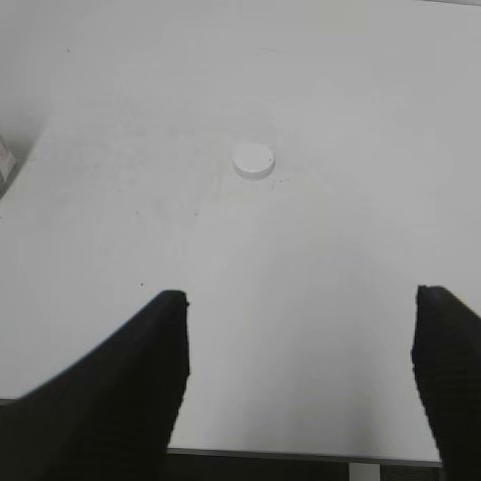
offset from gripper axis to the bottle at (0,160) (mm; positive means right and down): -252, 54
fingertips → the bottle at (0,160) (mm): 405
